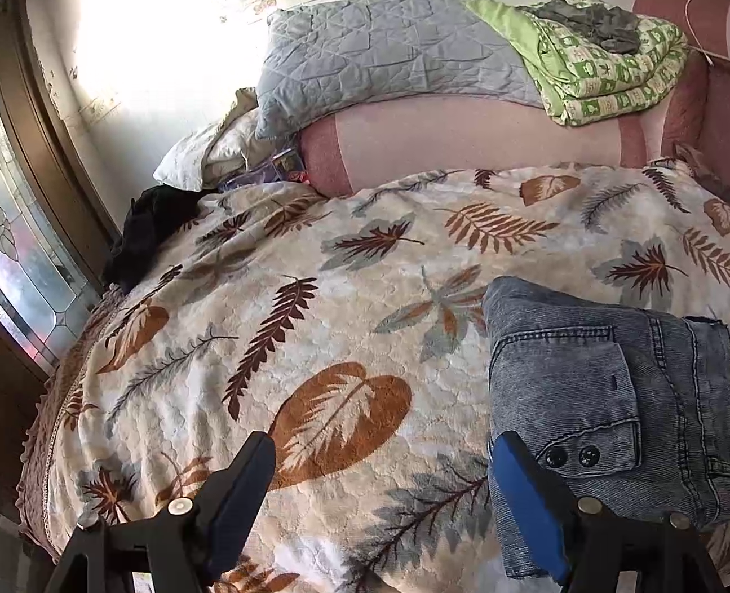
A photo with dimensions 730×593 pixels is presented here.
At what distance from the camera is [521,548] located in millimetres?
140

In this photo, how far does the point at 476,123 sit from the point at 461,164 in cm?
9.6

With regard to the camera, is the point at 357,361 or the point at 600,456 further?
the point at 357,361

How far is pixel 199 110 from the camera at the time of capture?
0.87m

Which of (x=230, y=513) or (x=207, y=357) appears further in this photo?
(x=207, y=357)

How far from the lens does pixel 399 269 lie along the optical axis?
0.43 meters

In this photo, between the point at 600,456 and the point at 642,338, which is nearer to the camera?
the point at 600,456

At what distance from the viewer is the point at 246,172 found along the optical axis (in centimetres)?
73.2

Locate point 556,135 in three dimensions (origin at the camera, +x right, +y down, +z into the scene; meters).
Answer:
(0.383, -0.349, 0.582)

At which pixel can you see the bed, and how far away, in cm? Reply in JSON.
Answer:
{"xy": [327, 308], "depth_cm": 41.0}

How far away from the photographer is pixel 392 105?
25.08 inches

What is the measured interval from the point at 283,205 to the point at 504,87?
49.4cm

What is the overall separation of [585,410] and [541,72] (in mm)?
625

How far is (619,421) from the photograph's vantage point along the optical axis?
0.17 meters

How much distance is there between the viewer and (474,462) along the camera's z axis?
0.22 m

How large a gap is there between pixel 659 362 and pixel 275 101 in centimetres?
75.3

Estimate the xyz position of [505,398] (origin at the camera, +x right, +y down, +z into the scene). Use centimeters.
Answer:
(9.8, 6.9, 21.7)

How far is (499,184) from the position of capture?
1.890ft
